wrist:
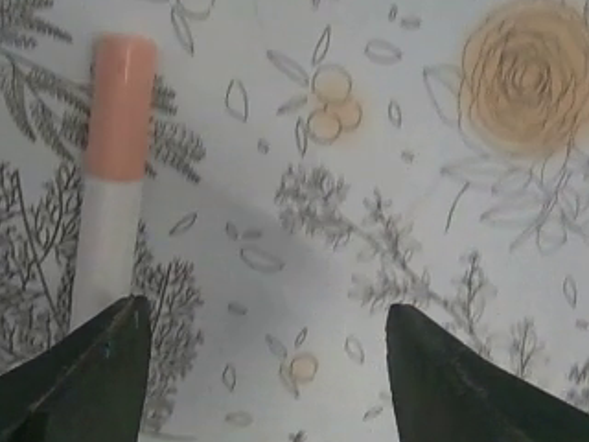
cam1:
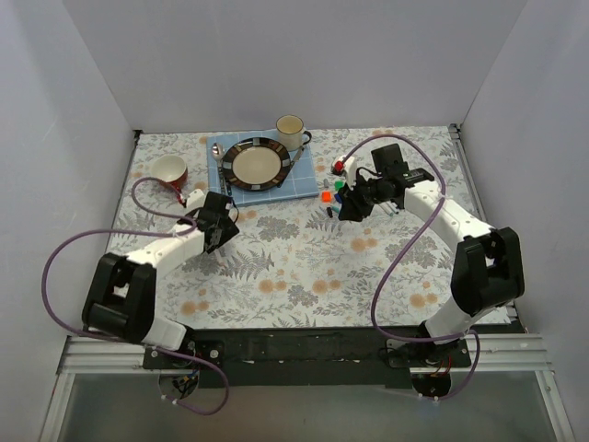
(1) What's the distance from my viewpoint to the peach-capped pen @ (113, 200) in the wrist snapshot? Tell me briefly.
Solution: Maybe 159 mm.
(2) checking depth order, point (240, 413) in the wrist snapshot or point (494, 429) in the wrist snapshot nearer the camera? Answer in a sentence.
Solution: Point (494, 429) in the wrist snapshot is the nearer one.
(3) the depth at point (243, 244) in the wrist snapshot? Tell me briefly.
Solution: Looks like 175 mm.
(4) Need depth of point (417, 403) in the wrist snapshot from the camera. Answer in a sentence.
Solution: I'd say 118 mm.
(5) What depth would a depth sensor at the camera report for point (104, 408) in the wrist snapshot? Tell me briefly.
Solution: Maybe 111 mm.
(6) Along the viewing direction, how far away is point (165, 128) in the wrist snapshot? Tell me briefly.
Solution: 165 mm, roughly.
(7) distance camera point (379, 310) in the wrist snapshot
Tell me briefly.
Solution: 188 mm.
